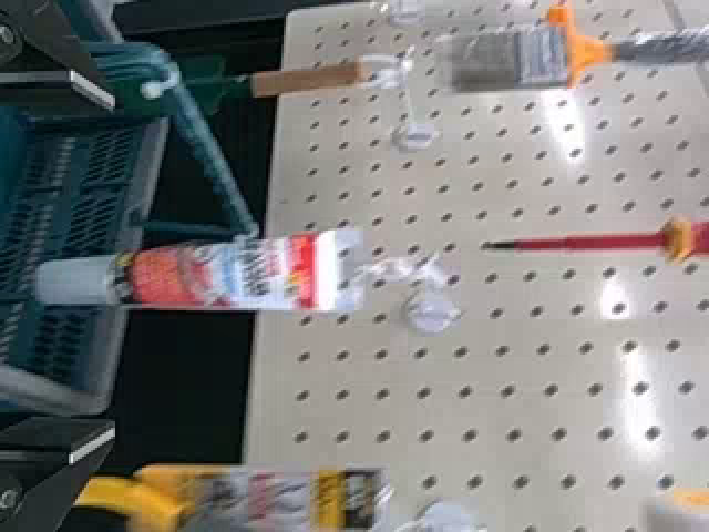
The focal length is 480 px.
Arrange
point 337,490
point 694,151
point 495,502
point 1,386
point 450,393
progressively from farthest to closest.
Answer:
1. point 694,151
2. point 450,393
3. point 495,502
4. point 1,386
5. point 337,490

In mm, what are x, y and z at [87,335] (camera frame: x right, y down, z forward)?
(-223, 58, 392)

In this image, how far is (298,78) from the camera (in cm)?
36.6

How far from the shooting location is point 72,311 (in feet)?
1.318

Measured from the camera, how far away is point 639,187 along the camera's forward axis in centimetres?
40.8

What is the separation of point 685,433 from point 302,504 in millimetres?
254

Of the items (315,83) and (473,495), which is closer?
(473,495)

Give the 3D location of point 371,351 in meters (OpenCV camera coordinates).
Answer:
(0.012, 0.065, 0.367)

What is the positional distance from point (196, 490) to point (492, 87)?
340 millimetres

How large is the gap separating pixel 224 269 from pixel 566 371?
24.6 centimetres

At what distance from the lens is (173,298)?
29.8 cm

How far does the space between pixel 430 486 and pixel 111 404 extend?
0.933ft

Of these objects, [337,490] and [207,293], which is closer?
[337,490]

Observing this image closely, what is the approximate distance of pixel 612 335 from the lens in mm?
353

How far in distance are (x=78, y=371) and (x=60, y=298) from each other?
0.102 metres

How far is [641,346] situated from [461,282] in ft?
0.433

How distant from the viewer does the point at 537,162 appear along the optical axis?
430 mm

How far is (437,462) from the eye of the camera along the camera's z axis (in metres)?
0.328

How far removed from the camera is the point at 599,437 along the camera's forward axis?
0.330 meters

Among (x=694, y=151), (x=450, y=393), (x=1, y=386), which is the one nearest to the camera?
(x=1, y=386)

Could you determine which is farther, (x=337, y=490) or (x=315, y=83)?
(x=315, y=83)

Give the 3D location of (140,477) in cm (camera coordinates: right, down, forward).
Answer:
(-12.0, 11.9, 26.4)

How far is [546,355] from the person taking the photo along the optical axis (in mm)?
352
